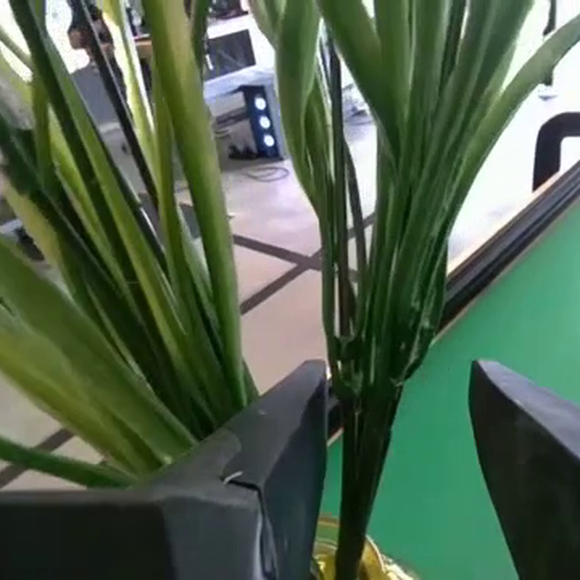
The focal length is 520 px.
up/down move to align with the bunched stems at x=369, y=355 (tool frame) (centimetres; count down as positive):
-1.0
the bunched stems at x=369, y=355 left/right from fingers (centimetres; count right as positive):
-0.6
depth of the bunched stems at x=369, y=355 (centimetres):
10.0
